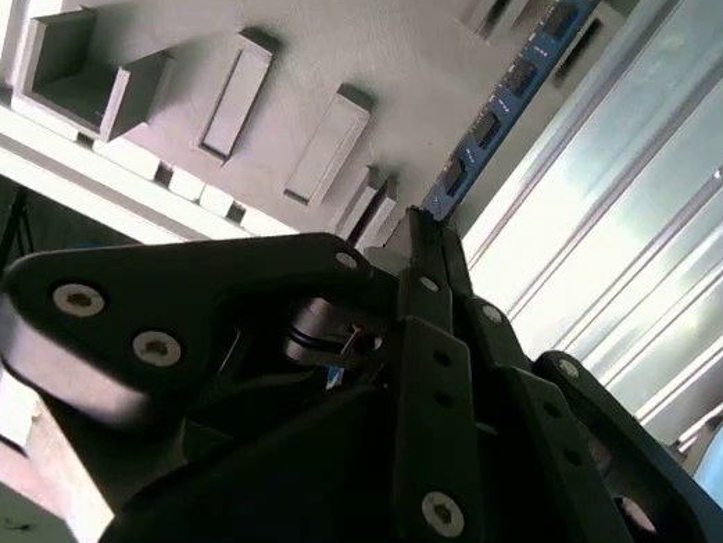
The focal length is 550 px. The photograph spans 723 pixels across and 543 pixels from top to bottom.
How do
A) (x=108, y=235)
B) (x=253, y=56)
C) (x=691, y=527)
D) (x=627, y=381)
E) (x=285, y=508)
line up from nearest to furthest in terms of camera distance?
(x=285, y=508) < (x=691, y=527) < (x=253, y=56) < (x=627, y=381) < (x=108, y=235)

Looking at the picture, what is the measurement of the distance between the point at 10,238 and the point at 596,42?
117.9 cm

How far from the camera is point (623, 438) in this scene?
4.08 inches

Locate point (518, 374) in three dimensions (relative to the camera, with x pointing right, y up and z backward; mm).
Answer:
(29, -19, -101)

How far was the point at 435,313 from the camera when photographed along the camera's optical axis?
0.367 ft

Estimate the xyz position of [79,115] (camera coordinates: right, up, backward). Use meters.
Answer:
(-0.113, 0.062, -0.227)

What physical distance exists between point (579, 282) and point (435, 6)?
0.16 meters

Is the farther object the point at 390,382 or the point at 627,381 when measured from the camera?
the point at 627,381

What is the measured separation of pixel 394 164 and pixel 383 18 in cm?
6.4

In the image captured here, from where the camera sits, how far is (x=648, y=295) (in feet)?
0.97

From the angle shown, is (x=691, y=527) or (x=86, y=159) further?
(x=86, y=159)

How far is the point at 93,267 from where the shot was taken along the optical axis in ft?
0.27

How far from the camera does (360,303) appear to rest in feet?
0.36

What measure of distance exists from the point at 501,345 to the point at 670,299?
0.755 feet

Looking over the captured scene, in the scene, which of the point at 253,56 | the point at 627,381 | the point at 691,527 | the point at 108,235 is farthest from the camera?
the point at 108,235

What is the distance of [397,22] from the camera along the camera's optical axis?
0.769 ft

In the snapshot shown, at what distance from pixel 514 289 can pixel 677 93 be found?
12.3 centimetres

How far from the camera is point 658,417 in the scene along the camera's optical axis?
339 millimetres

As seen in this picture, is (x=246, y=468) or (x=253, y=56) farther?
(x=253, y=56)

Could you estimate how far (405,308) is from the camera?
108 millimetres

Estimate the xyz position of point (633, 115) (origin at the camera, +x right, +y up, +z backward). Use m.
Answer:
(0.127, 0.072, -0.251)

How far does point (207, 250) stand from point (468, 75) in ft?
0.60

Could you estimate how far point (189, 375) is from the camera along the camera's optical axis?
0.236 ft
